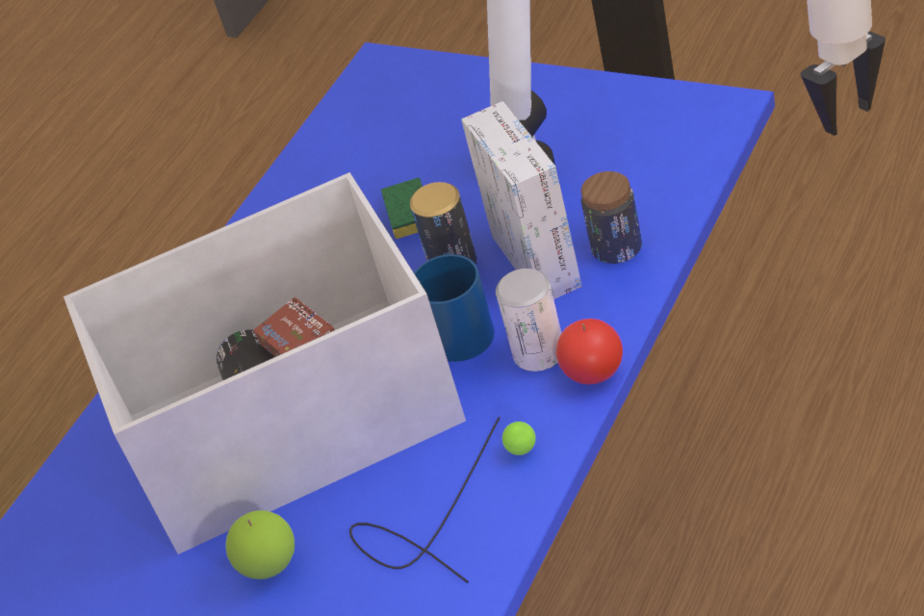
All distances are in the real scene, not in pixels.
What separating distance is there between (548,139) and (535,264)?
343mm

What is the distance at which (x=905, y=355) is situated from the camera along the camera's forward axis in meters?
3.189

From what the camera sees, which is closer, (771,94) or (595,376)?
(595,376)

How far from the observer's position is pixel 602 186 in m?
2.149

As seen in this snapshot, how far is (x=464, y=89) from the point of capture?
2538 millimetres

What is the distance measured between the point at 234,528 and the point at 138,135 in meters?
2.451

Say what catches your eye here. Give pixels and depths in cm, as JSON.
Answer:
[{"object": "jar", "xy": [610, 218], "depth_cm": 214.0}, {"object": "box", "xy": [522, 196], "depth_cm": 205.2}]

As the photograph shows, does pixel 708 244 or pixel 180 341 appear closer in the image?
pixel 180 341

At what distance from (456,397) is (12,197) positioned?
2.403m

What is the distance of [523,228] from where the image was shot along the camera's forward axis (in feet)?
6.838

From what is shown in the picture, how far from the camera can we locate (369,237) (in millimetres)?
2135

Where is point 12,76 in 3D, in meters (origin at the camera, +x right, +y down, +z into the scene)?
(-1.207, -0.621, 4.527)

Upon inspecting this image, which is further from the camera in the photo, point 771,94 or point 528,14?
point 771,94

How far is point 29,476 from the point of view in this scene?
135.53 inches

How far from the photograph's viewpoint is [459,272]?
2.140 meters

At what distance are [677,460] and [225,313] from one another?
1.233 m

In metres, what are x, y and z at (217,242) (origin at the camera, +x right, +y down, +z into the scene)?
(-0.301, -0.081, 2.073)

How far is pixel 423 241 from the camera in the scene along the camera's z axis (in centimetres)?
220.8
